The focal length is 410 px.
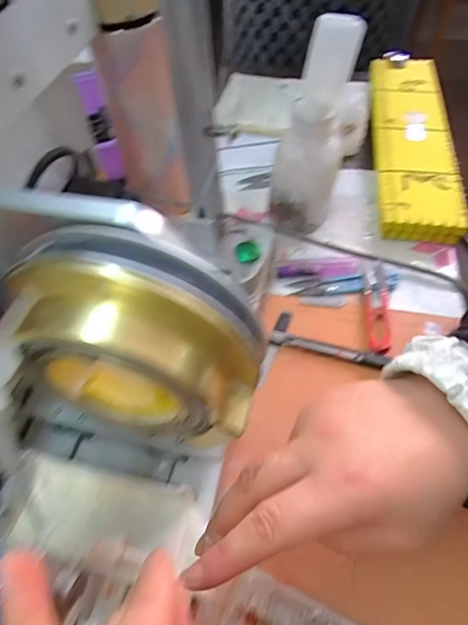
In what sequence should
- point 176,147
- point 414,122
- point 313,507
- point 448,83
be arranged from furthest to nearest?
1. point 448,83
2. point 414,122
3. point 176,147
4. point 313,507

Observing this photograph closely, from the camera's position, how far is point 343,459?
0.188m

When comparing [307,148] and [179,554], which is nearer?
[179,554]

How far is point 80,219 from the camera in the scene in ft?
0.506

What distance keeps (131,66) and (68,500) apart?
320 millimetres

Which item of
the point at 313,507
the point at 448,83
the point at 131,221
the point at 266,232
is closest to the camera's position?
the point at 131,221

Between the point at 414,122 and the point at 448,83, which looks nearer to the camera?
the point at 414,122

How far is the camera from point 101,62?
0.316m

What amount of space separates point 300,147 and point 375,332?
180mm

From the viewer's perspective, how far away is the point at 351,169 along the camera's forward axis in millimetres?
492

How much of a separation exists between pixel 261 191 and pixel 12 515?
15.34 inches

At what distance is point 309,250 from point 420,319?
0.122 meters

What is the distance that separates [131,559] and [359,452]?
155mm

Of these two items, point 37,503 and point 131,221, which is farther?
point 37,503

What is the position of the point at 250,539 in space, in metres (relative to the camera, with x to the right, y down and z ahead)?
(0.007, 0.099, 0.179)

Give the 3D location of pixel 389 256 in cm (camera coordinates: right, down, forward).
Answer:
(15.4, -5.6, 40.7)

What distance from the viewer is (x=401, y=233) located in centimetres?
41.8

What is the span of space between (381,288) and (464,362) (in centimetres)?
17.4

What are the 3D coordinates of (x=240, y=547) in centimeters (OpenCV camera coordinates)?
(0.3, 10.3, 18.0)

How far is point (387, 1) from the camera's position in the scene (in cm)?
64.2

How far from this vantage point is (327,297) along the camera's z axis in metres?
0.383

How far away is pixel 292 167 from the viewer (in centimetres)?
38.7

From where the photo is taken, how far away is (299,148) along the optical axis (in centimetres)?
37.3
